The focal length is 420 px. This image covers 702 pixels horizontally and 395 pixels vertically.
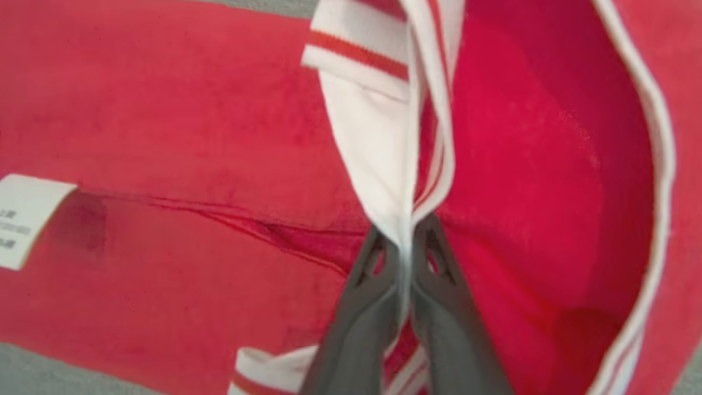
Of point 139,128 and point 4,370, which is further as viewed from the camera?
point 4,370

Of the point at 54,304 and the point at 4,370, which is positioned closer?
the point at 54,304

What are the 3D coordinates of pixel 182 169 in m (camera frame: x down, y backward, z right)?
(-0.010, -0.156, -0.060)

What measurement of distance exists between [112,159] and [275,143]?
0.058 meters

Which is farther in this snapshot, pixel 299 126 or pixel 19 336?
pixel 19 336

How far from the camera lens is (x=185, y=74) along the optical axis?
0.158 m

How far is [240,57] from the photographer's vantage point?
15.7 centimetres

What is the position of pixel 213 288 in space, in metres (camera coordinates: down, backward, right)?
(0.035, -0.165, -0.052)

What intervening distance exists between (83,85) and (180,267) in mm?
76

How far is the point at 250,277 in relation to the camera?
0.162m

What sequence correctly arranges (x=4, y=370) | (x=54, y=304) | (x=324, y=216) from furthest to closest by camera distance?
(x=4, y=370) > (x=54, y=304) > (x=324, y=216)

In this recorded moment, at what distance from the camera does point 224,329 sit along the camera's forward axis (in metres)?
0.167

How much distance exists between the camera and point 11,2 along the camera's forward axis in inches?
6.28

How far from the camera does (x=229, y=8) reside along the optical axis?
0.518 ft

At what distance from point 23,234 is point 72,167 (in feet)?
0.104

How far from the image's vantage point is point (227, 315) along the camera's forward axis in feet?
0.545

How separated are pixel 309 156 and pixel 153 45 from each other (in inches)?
2.78

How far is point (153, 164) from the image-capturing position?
15.6 cm

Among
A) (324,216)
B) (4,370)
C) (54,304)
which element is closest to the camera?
(324,216)

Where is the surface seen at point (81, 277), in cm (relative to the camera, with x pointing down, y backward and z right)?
(3.1, -17.1, -10.4)

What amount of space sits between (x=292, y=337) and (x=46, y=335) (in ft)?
0.331

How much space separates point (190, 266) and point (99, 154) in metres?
0.052

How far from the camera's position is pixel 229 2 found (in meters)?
0.168
